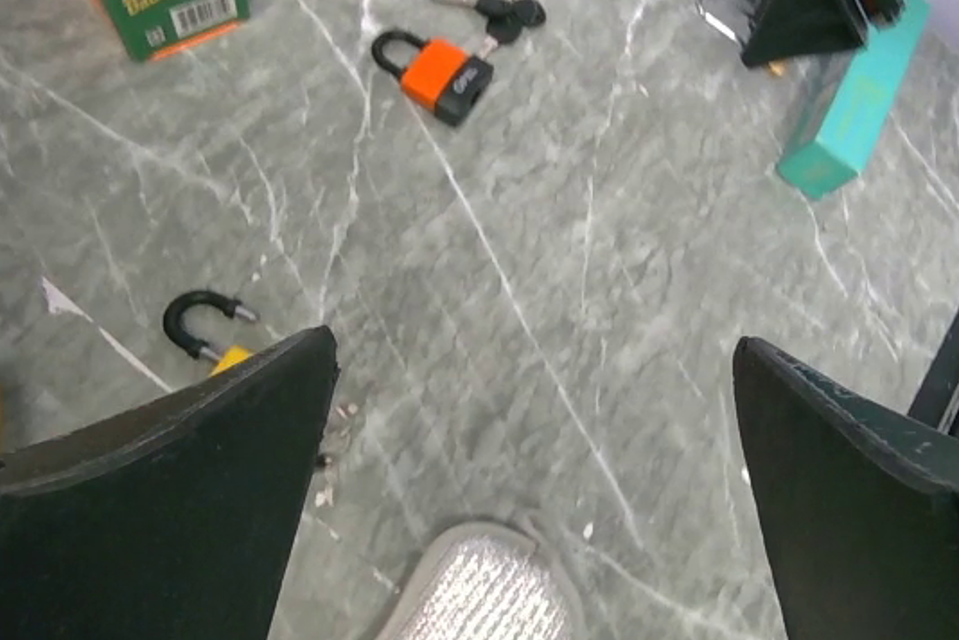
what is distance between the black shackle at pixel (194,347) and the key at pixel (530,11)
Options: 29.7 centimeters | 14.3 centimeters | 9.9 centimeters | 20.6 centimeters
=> 29.7 centimeters
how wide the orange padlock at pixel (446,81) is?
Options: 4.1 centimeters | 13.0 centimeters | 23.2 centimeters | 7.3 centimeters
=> 4.1 centimeters
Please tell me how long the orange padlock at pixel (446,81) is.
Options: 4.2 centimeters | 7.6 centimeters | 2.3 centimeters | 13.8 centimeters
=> 7.6 centimeters
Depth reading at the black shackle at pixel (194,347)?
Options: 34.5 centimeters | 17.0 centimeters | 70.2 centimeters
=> 34.5 centimeters
